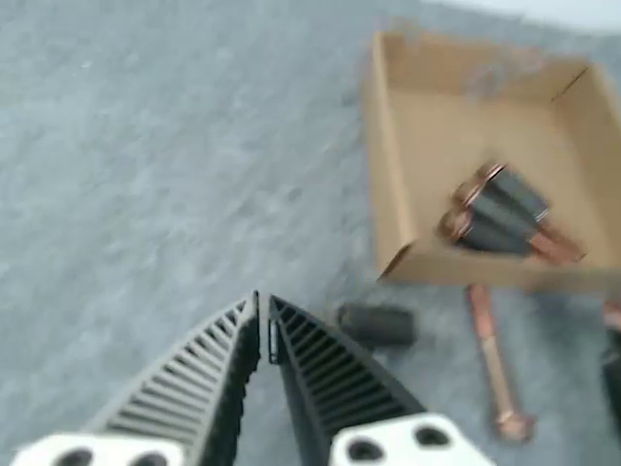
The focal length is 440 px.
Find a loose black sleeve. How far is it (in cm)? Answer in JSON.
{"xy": [379, 325], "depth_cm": 17.3}
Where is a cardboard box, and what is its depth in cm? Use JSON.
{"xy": [383, 155], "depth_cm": 19.9}
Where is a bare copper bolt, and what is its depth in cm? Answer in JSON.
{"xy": [493, 363], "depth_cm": 18.7}
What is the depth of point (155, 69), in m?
0.225
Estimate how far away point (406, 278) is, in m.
0.194
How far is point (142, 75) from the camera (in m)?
0.223
